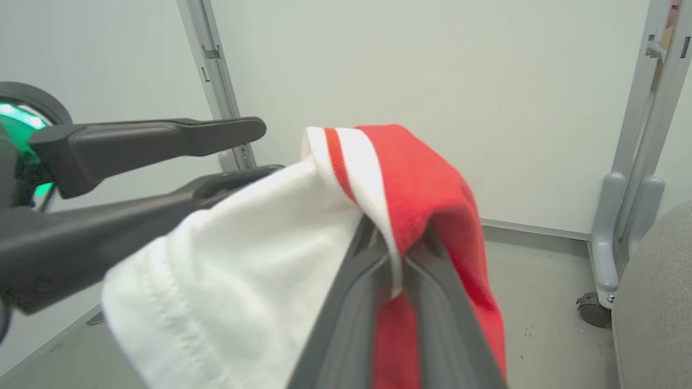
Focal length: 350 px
<question>the depth at pixel 503,97 (inches)? Leave out the unit.</question>
<answer>26.2</answer>
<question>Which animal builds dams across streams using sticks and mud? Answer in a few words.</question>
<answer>The beaver</answer>
<question>distance camera the clothing seen at 419,183
Report lengths in inches. Leave out the unit.</question>
<answer>3.6</answer>
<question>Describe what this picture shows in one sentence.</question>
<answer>Dark robot gripper fingers are holding a red and white piece of fabric in front of pale panels on a grey floor.</answer>
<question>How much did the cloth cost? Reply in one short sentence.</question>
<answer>I can't tell its price from the photo.</answer>
<question>Find the depth of pixel 1,196. Report lengths in inches. Leave out the unit.</question>
<answer>4.4</answer>
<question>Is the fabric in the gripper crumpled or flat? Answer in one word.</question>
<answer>Crumpled</answer>
<question>So how far is pixel 503,97 from the clothing seen at 419,183 (inches)? Leave out the unit.</question>
<answer>26.7</answer>
